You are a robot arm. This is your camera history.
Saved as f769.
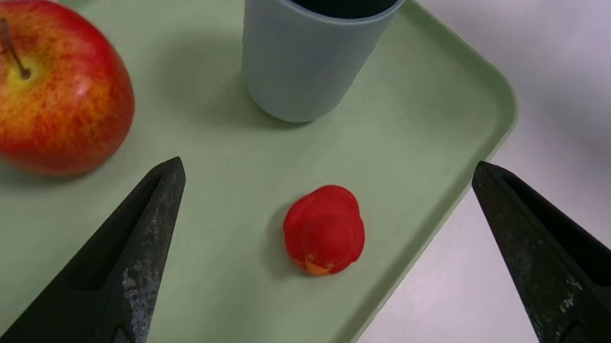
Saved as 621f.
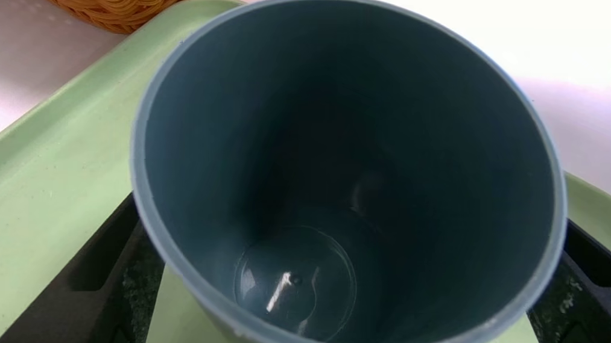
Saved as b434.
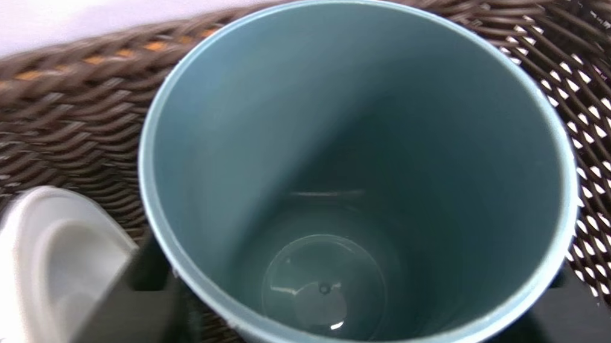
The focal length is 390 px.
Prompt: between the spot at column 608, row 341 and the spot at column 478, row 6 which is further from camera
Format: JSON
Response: {"value": "spot at column 478, row 6"}

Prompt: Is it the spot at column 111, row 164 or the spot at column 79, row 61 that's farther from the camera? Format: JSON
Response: {"value": "spot at column 111, row 164"}

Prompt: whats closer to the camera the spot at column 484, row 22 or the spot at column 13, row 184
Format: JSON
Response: {"value": "spot at column 13, row 184"}

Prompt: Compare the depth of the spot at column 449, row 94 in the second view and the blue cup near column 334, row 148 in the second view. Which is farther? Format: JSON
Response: {"value": "blue cup near column 334, row 148 in the second view"}

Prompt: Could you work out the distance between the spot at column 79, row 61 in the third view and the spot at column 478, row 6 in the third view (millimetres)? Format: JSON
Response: {"value_mm": 156}

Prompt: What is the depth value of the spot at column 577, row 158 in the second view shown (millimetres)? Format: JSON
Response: {"value_mm": 210}

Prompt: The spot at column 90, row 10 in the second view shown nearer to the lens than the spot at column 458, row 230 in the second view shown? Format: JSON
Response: {"value": false}

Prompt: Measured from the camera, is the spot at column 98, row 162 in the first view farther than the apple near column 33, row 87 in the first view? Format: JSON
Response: {"value": true}

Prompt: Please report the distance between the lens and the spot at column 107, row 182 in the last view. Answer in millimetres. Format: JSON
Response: {"value_mm": 171}

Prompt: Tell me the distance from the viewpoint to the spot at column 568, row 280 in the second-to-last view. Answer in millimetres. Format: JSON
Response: {"value_mm": 78}

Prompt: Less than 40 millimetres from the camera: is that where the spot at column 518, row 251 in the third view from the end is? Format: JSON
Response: {"value": false}

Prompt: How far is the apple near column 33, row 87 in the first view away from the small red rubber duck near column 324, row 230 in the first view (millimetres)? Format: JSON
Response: {"value_mm": 142}

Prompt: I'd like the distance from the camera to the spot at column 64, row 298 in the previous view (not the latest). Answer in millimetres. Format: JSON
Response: {"value_mm": 68}

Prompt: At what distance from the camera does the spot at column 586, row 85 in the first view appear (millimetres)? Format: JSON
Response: {"value_mm": 320}

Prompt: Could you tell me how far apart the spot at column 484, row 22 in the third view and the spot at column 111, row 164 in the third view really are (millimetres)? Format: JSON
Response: {"value_mm": 174}

